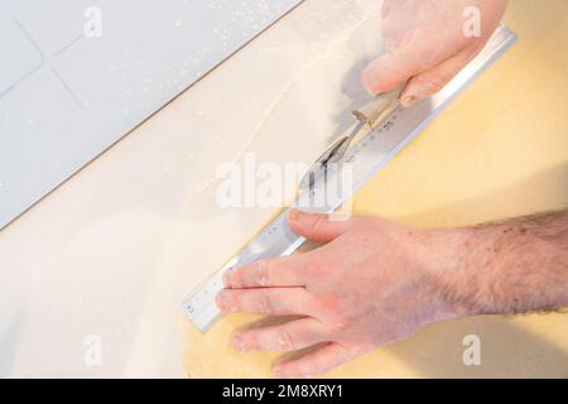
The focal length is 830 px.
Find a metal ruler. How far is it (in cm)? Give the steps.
Position in the image: (359, 177)
Opposite edges: (187, 316), (513, 33)
Size in the image = √((513 − 187)² + (316 − 33)²) = 432 px
True size ≈ 32.0 cm
Distance = focal length × true size ÷ size in the image = 830 × 32.0 ÷ 432 = 61.5 cm
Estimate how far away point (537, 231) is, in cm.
56.7
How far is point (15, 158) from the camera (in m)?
0.623
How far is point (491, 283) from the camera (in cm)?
56.0
